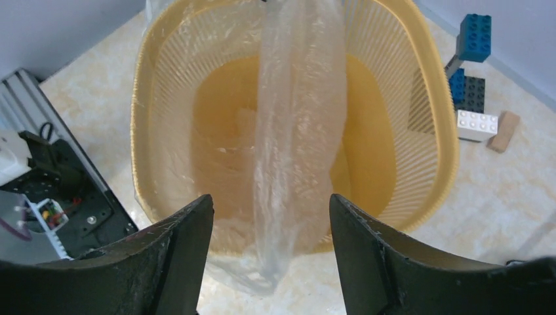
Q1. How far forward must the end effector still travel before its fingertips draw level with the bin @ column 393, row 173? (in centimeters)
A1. 10

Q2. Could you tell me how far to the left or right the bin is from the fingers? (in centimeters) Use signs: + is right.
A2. 12

